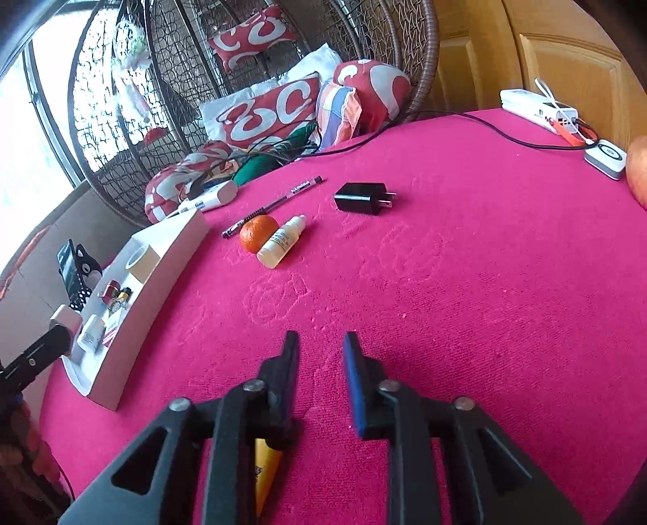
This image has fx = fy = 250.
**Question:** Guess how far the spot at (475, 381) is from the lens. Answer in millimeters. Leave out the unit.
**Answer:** 100

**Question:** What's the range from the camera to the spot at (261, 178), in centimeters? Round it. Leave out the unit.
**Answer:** 41

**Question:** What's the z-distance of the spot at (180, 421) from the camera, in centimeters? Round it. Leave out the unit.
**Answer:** 6

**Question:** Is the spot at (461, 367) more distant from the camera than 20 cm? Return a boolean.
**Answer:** false

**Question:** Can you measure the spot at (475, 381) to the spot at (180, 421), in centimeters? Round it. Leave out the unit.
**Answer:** 13

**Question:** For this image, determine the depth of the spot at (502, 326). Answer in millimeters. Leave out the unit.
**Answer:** 111

